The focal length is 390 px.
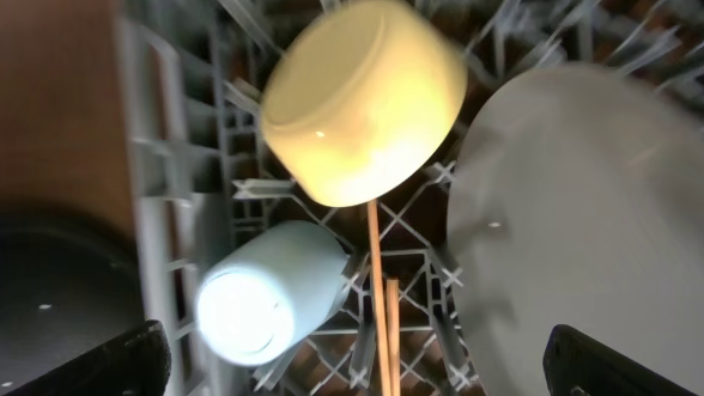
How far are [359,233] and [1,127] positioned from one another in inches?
12.83

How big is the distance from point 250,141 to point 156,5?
106 millimetres

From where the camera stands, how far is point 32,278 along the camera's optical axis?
1.078 ft

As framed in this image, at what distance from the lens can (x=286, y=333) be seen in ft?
0.647

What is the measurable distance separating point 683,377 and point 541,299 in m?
0.070

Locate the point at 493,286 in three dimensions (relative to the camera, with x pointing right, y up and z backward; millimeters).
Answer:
(87, -54, -238)

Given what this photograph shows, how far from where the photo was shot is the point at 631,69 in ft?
0.866

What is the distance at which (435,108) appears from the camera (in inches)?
7.28

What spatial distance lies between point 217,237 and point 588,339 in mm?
238

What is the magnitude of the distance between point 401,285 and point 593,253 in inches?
5.08

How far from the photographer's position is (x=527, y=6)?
0.889ft

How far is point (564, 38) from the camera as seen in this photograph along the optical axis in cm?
27.1

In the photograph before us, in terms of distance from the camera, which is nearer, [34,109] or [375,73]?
[375,73]

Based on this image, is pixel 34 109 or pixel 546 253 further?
pixel 34 109

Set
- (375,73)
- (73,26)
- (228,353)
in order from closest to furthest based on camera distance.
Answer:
(375,73) → (228,353) → (73,26)

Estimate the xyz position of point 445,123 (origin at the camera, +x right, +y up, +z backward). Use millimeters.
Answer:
(46, 36, -188)

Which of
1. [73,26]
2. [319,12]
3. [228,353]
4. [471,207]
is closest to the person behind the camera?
[228,353]

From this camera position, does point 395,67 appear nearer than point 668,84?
Yes

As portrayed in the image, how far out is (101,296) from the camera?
0.322m

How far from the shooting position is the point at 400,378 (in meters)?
0.271

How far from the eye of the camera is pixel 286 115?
0.200 m

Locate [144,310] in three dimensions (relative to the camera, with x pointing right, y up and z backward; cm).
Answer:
(-17.1, -9.3, -31.8)

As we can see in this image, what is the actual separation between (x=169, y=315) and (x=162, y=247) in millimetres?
38
